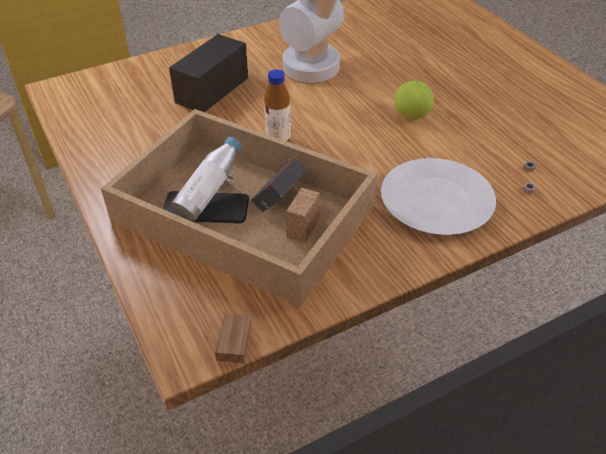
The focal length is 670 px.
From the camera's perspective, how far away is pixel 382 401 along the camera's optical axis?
174.0cm

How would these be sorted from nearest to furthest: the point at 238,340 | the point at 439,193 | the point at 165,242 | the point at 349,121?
the point at 238,340, the point at 165,242, the point at 439,193, the point at 349,121

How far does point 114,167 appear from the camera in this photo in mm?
1254

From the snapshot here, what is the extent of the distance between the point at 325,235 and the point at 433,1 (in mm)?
972

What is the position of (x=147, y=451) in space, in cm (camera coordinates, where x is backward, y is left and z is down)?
(-164.2, 38.3, 55.4)

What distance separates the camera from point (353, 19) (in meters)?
1.659

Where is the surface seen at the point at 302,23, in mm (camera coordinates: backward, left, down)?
(-1365, 1, -416)

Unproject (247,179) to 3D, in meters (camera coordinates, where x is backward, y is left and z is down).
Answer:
(-1.224, 0.102, -0.087)

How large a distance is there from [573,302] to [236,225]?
1.257m

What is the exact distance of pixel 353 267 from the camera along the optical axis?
3.524 ft

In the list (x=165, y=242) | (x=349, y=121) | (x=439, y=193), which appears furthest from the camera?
(x=349, y=121)

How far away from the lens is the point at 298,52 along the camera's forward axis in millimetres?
1443

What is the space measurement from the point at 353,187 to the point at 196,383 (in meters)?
0.438

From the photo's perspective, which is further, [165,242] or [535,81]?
[535,81]

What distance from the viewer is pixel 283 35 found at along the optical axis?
141.7 cm

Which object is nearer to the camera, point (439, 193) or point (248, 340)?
point (248, 340)

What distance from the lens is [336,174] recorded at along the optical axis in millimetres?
1158

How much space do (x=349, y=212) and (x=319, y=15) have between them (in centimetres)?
50.6

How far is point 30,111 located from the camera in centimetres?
223.2

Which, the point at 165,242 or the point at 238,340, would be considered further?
the point at 165,242

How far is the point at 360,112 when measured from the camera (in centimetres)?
137.9

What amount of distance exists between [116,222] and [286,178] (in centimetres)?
30.0

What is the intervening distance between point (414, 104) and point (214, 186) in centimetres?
44.7
